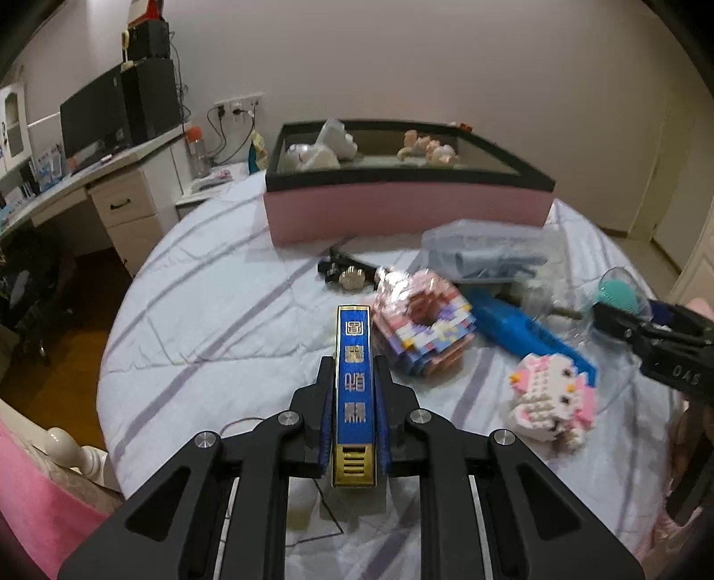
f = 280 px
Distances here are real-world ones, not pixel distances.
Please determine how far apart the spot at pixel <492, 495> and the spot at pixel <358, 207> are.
19.2 cm
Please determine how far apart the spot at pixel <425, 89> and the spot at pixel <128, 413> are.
147.7 cm
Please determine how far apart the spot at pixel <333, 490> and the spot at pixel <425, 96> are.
146.2 cm
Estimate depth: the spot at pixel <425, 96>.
105.0 cm
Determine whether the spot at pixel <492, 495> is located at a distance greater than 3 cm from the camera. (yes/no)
yes
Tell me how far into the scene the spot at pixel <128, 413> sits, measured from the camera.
10.1 cm
